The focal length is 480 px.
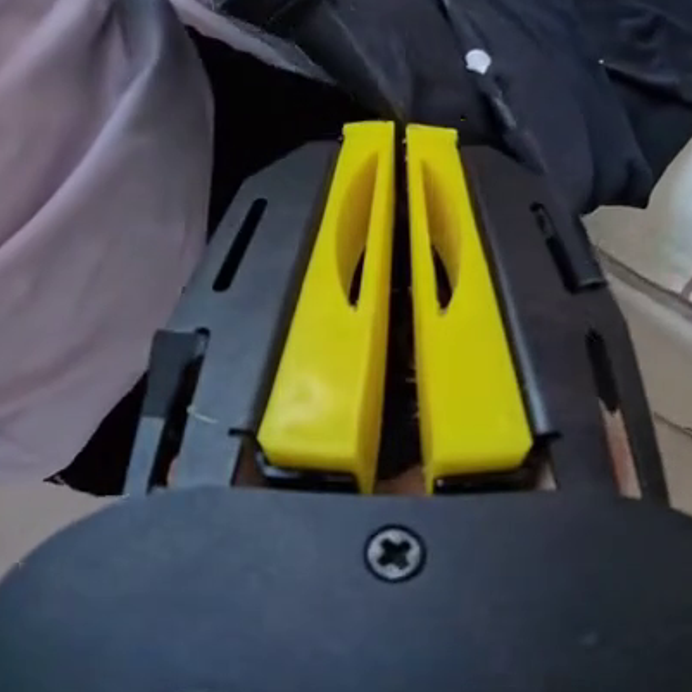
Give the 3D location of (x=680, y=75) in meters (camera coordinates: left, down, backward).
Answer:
(-0.405, -0.300, -0.422)

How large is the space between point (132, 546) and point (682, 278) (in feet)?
1.962

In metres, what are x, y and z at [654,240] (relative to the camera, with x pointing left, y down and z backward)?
(-0.347, -0.100, -0.465)

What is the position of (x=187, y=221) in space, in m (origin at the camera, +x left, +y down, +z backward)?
(0.110, -0.079, -0.315)

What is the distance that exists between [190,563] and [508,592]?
36 mm

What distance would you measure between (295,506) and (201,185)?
12.19 inches

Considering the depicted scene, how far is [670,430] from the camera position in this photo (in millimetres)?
1042

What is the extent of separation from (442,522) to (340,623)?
0.054 ft

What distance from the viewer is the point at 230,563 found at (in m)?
0.056

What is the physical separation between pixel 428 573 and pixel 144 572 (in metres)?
0.033

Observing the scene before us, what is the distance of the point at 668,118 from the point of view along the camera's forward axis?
42.0 cm

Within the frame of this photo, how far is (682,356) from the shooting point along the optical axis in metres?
0.592

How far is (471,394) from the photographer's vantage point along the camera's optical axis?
0.071m

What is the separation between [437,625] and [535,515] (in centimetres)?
1.7

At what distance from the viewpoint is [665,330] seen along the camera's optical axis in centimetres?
54.7

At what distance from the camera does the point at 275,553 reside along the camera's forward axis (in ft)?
0.185

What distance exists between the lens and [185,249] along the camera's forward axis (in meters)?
0.319

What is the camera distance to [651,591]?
0.159ft
